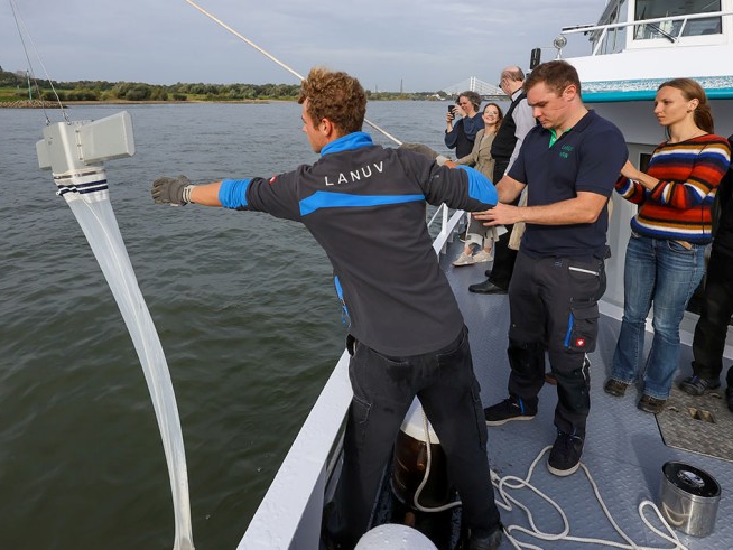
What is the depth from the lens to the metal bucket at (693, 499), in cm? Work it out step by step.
Opposite edges: (690, 465), (690, 536)
Physical size parallel to the image plane ≈ 31.4 cm
Size in pixels = 536 − 465 = 71 px
Focal length ≈ 530 px
Distance = focal length × physical size / size in pixels = 530 × 31.4 / 71 = 234.4 cm
